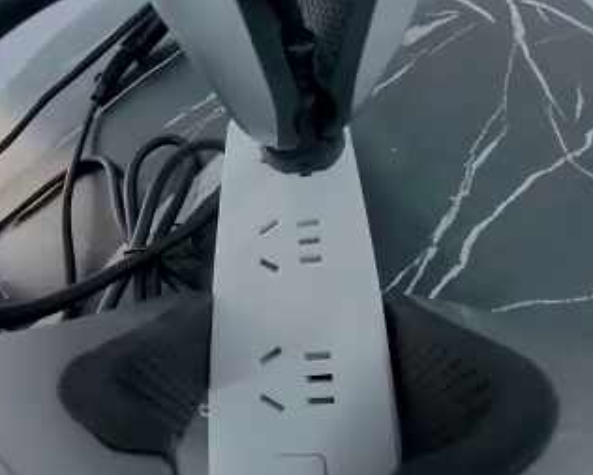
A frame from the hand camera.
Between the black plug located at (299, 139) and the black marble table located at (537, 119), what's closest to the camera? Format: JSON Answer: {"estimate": "black plug"}
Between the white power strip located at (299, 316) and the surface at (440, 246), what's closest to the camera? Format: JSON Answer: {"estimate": "white power strip located at (299, 316)"}
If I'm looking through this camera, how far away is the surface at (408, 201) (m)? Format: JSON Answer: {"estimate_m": 0.128}
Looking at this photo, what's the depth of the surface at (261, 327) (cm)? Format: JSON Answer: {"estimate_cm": 9.5}
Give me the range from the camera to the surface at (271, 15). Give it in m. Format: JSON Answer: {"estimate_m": 0.054}
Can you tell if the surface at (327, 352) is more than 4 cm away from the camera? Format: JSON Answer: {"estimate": true}
